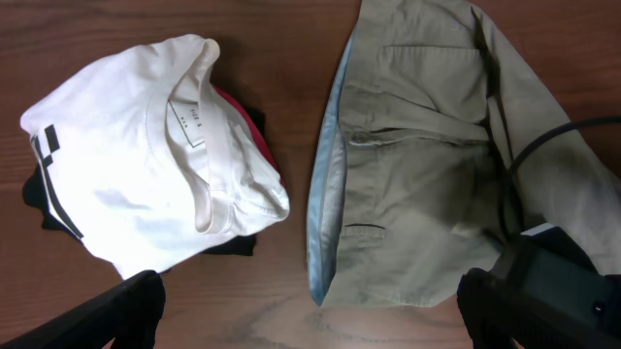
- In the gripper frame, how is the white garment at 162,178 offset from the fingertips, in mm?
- left by 129 mm, down by 51 mm and forward by 172 mm
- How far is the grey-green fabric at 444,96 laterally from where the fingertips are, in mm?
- right by 182 mm
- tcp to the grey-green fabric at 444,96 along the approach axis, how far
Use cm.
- 36.4 cm
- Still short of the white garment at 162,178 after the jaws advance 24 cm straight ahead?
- no
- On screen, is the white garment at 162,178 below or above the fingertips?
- above
